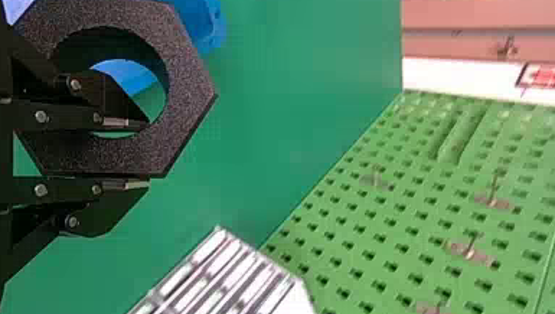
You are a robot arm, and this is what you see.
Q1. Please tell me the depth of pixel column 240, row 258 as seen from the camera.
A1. around 54.9 cm

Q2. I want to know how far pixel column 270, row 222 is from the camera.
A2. around 75.1 cm

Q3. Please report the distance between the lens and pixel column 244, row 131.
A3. around 62.1 cm

